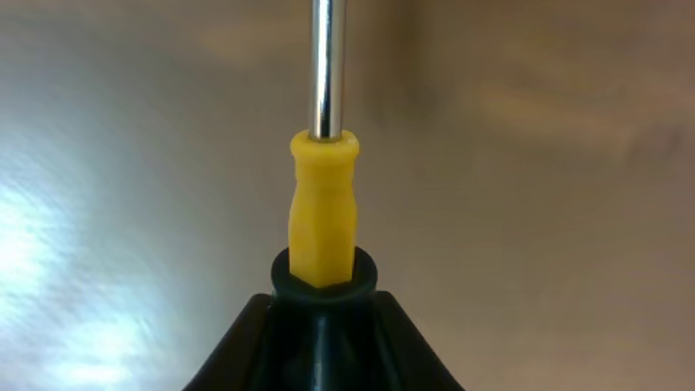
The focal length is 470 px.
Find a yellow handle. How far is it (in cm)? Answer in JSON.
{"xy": [322, 220], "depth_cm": 8.1}
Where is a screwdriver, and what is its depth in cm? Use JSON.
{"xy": [325, 145], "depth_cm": 7.9}
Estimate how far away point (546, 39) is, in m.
0.203
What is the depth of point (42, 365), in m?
0.208
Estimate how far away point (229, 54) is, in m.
0.186
